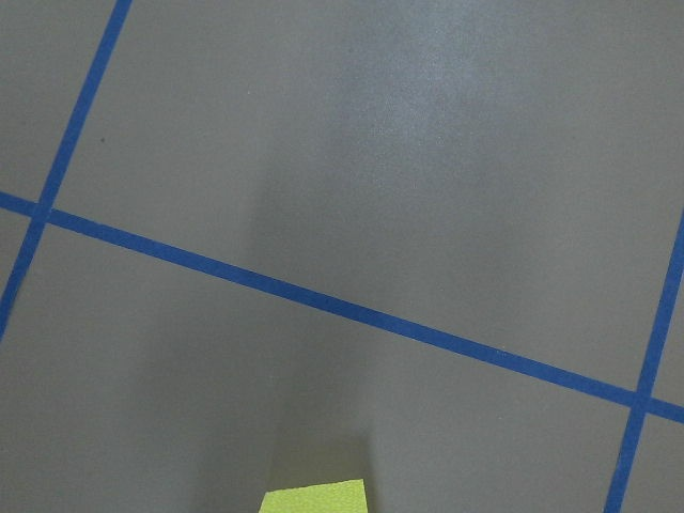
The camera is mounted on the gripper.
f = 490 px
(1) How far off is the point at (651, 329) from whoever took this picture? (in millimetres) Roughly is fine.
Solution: The camera is 315 millimetres from the point at (651, 329).
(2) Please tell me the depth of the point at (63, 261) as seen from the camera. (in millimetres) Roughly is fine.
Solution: Roughly 314 millimetres.
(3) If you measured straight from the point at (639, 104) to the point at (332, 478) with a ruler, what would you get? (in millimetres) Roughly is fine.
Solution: approx 315 millimetres
